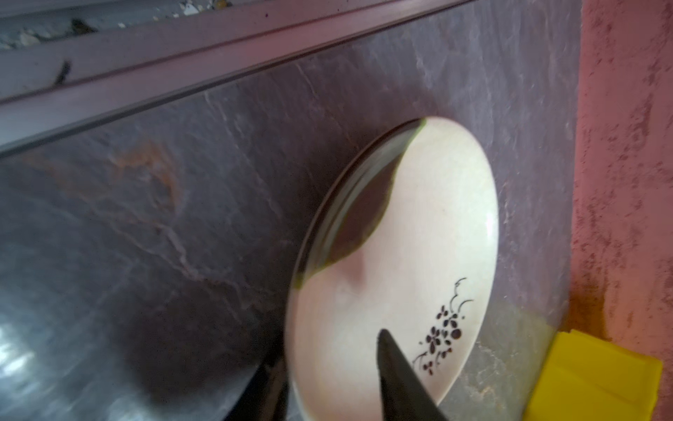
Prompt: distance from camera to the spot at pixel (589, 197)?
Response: 0.350 m

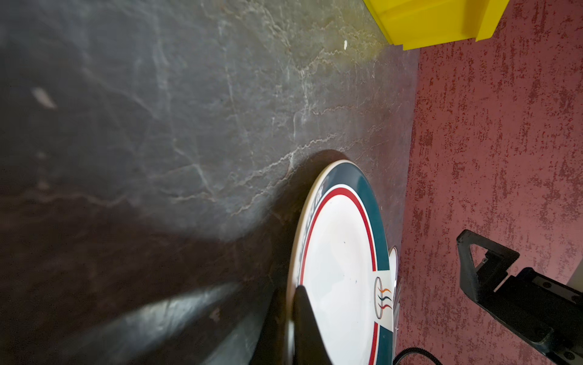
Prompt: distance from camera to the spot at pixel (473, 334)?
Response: 0.542 m

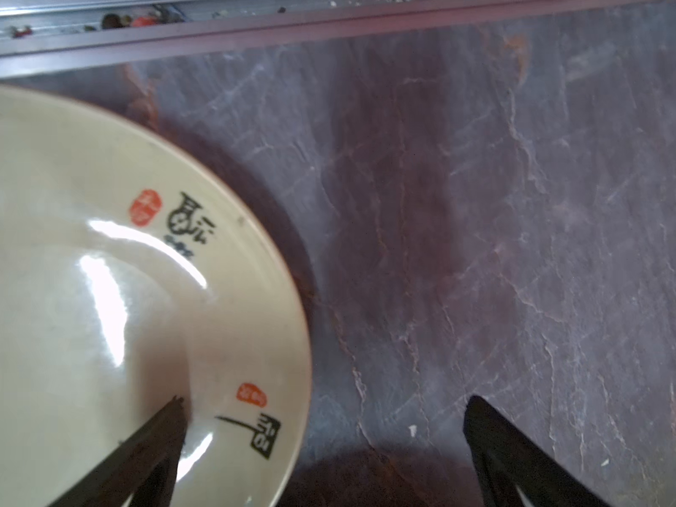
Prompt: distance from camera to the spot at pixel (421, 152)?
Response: 0.119 m

